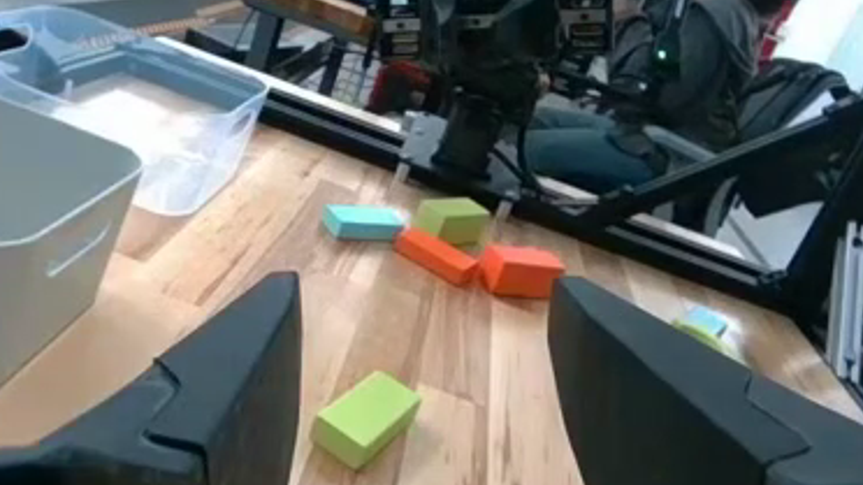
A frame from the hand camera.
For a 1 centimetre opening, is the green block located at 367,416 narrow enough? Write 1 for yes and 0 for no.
0
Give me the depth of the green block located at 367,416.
approx. 35.8 centimetres
